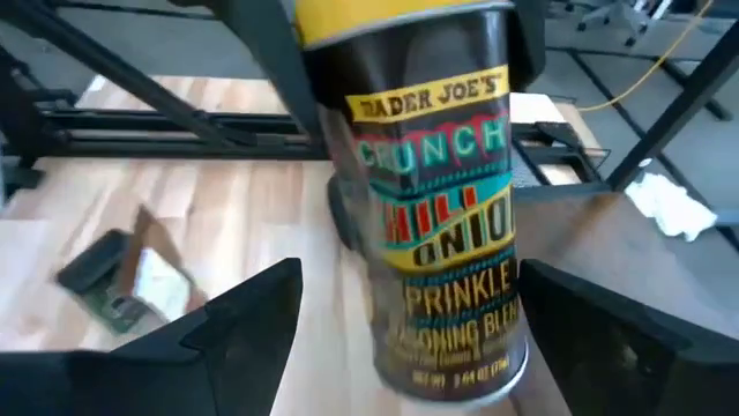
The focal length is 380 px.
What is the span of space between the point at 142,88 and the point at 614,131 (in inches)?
92.92

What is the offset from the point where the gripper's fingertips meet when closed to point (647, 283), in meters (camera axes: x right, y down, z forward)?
(0.210, 0.042, 0.195)

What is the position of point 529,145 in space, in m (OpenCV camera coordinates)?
(0.235, -0.100, 0.579)

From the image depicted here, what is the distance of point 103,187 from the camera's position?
1.436 ft

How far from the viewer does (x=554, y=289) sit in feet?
0.28

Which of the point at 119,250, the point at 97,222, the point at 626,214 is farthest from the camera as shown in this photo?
the point at 97,222

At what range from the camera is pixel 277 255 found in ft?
1.34

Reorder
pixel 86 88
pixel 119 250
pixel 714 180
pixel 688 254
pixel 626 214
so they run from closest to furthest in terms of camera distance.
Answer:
pixel 119 250 → pixel 626 214 → pixel 86 88 → pixel 688 254 → pixel 714 180

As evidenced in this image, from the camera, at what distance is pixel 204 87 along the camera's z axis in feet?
1.93

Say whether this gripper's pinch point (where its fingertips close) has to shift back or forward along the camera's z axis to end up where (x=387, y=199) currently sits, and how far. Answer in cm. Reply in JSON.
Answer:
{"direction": "back", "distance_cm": 2.6}

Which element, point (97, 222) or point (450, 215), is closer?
point (450, 215)

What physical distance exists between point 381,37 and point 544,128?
23.23 inches

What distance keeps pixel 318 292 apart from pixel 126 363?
1.160 ft

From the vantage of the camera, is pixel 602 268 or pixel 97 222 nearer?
pixel 602 268

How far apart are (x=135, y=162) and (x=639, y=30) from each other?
3838 millimetres

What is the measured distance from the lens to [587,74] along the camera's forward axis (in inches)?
99.39

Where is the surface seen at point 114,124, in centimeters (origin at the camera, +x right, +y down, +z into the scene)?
(-34.4, -11.2, 48.5)

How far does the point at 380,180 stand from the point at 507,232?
3.4 centimetres

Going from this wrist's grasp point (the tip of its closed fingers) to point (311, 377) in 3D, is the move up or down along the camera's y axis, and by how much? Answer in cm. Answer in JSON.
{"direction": "down", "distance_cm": 13.1}

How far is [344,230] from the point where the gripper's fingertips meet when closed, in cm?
31.0

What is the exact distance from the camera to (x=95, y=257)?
0.958 ft

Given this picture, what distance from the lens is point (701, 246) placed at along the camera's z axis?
5.298ft

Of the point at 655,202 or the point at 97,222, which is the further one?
the point at 655,202

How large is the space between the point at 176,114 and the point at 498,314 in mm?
452

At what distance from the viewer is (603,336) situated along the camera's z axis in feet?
0.24

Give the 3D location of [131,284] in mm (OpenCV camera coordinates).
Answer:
(-169, 52, 254)

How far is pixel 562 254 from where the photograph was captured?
31.3 centimetres
